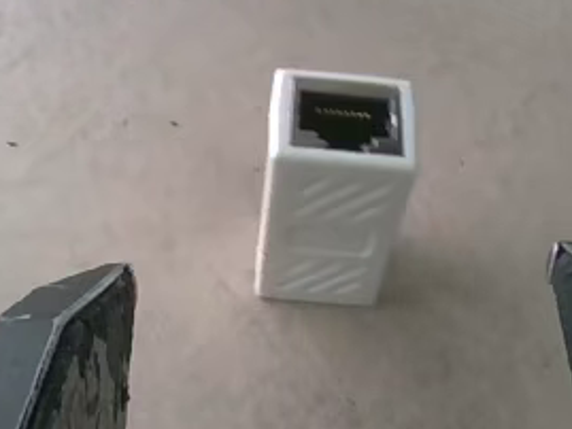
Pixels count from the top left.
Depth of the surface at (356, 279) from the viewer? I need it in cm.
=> 13.1 cm
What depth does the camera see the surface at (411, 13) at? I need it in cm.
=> 17.9 cm
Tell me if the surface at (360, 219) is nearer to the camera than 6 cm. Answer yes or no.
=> no
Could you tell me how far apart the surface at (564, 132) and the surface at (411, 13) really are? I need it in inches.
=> 1.7 in
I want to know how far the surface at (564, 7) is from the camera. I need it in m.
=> 0.184 m
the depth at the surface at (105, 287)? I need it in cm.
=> 10.0 cm
